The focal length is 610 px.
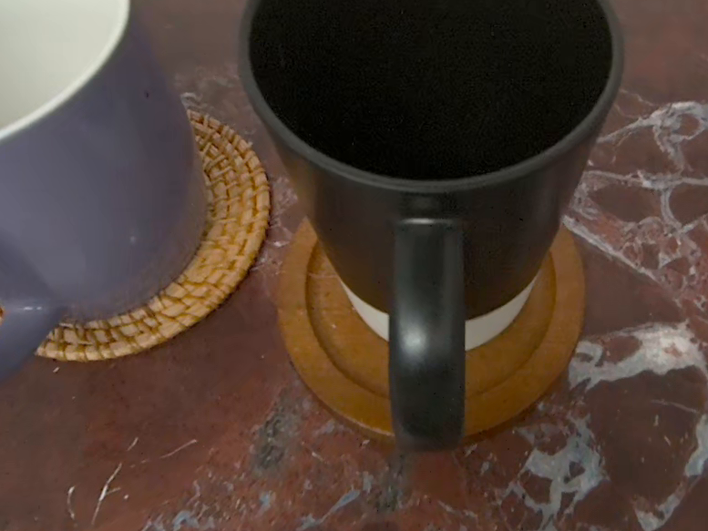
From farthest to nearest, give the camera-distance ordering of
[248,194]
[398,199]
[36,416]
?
[248,194] > [36,416] > [398,199]

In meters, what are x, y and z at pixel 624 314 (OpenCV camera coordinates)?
(0.101, 0.018, 0.216)

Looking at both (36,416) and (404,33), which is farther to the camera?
(36,416)

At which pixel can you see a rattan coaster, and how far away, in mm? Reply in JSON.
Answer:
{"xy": [220, 222], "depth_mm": 255}

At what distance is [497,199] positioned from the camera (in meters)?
0.123

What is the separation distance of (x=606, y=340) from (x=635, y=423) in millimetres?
30

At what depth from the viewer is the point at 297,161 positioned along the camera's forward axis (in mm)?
131

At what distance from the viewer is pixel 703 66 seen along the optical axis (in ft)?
0.888

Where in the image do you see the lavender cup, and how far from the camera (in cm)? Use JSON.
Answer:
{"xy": [1, 147], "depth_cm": 16.3}

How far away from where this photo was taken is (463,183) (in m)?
0.120

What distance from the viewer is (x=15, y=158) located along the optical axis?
16.7 cm

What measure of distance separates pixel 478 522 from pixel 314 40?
14.2 centimetres

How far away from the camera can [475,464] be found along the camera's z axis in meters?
0.200

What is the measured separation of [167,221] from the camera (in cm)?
21.8

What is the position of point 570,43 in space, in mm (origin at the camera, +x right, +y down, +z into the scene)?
(58, -56, 155)

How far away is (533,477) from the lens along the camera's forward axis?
0.195 metres

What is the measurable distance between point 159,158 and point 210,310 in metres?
0.057

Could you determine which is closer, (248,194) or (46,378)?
(46,378)

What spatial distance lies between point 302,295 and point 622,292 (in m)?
0.119

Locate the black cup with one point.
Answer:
(436, 90)
